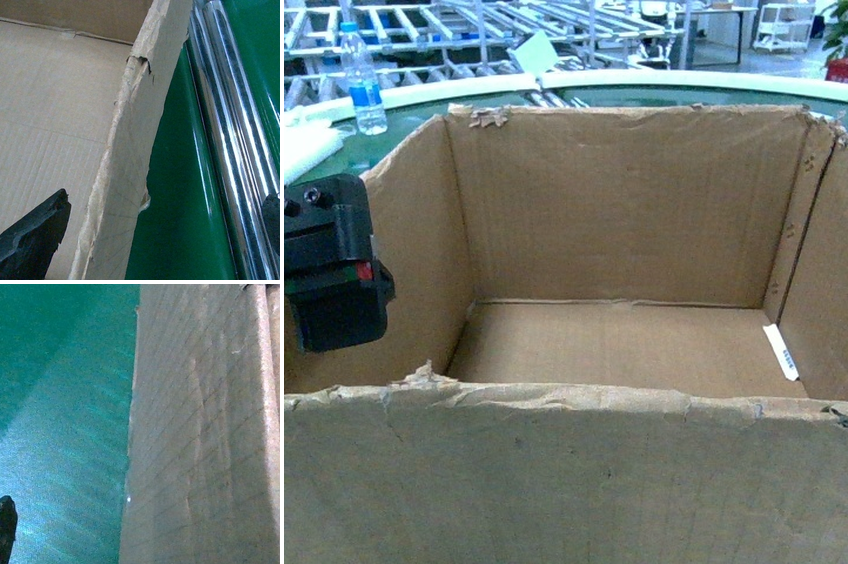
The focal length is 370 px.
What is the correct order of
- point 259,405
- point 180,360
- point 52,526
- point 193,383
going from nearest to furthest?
point 259,405, point 193,383, point 180,360, point 52,526

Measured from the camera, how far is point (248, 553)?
70mm

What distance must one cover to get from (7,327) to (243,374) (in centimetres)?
25.8

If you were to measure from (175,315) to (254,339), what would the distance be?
0.085 meters

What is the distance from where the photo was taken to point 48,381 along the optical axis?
0.283 meters

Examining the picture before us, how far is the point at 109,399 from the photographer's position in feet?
0.940

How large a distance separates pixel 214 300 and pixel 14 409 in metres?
0.197

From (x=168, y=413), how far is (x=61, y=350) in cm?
17.5

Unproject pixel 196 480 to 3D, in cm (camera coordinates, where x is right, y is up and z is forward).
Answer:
(1.6, -1.6, 10.4)

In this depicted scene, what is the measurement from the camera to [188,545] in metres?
0.105

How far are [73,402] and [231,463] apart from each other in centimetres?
21.1

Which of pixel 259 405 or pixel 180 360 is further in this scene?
pixel 180 360

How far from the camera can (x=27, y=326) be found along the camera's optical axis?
0.980 feet

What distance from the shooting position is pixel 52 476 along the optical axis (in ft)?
0.833

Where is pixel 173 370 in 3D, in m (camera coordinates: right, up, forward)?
(0.014, 0.022, 0.149)

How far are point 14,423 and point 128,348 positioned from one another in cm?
11.1

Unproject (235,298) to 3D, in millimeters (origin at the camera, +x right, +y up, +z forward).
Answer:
(25, 32, 94)

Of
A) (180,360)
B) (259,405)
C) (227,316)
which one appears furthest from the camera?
(180,360)

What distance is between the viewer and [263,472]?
2.69 inches

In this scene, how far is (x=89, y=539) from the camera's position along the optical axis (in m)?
0.242

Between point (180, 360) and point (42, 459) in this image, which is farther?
point (42, 459)

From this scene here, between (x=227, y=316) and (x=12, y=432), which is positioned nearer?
(x=227, y=316)

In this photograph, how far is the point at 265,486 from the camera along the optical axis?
6.7 centimetres
